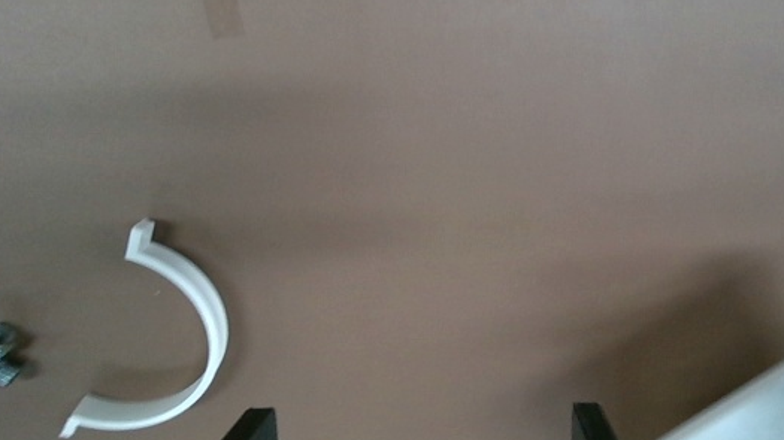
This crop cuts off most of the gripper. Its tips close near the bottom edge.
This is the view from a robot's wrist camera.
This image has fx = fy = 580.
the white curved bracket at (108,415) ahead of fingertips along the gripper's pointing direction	29.3cm
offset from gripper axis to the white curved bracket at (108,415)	left by 28.0cm, down by 13.5cm
